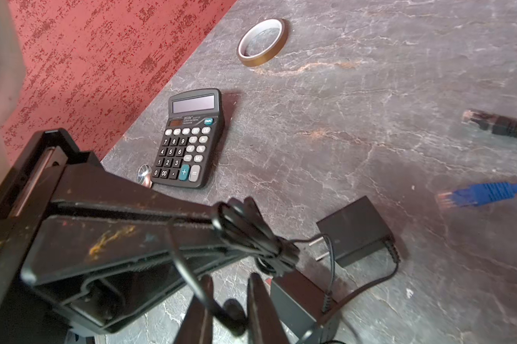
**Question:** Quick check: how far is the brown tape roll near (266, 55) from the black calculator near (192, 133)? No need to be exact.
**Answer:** approximately 7 in

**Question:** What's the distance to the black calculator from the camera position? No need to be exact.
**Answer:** approximately 16 in

